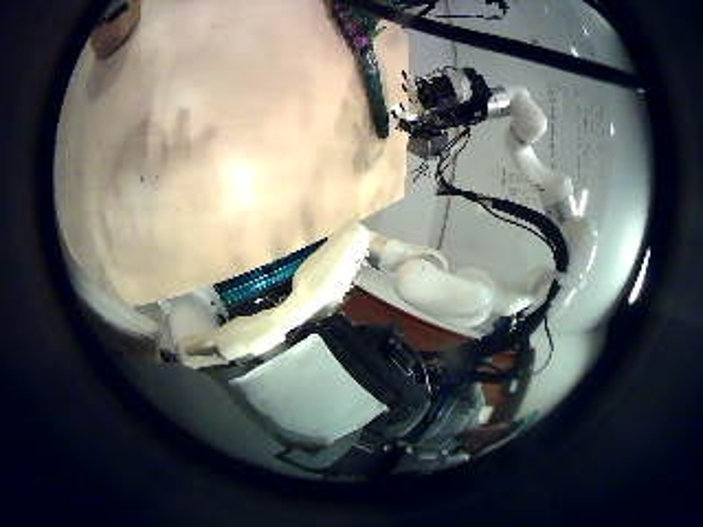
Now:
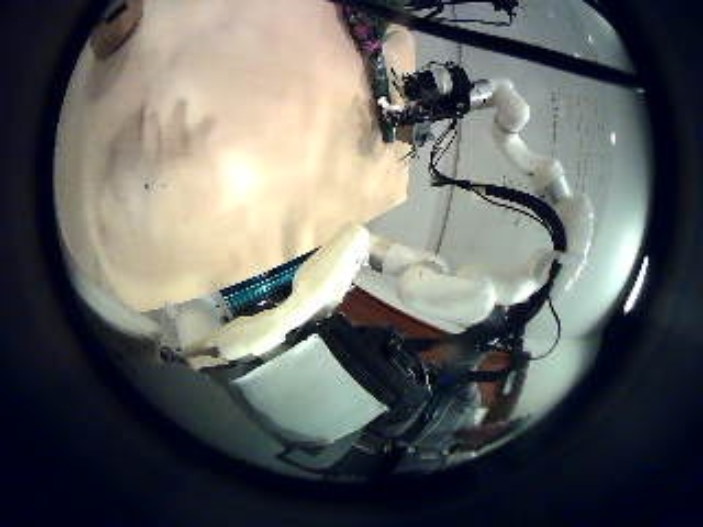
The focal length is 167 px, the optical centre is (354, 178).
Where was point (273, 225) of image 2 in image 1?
[268, 220]
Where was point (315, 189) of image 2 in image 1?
[310, 186]
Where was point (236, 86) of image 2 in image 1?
[230, 84]
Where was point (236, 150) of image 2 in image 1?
[230, 146]
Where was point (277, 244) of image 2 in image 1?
[274, 242]
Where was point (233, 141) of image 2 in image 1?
[228, 137]
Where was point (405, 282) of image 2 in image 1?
[403, 278]
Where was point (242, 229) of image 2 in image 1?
[237, 224]
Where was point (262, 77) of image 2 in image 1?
[256, 76]
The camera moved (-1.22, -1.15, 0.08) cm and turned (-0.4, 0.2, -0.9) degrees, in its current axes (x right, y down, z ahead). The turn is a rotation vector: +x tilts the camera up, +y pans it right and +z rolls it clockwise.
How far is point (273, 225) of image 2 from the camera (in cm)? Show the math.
Same point in image 1: (268, 220)
Lens distortion: too large to triangulate
Estimated depth ~ 27.4 cm
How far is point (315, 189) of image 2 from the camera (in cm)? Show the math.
Same point in image 1: (310, 186)
Lens distortion: small
Corrected for the turn = (310, 186) rotated by (0.4, -0.2, 0.9) degrees = (309, 184)
Shift in x = 309 - 315 = -6 px, too small to triangulate
Estimated depth ~ 33.8 cm
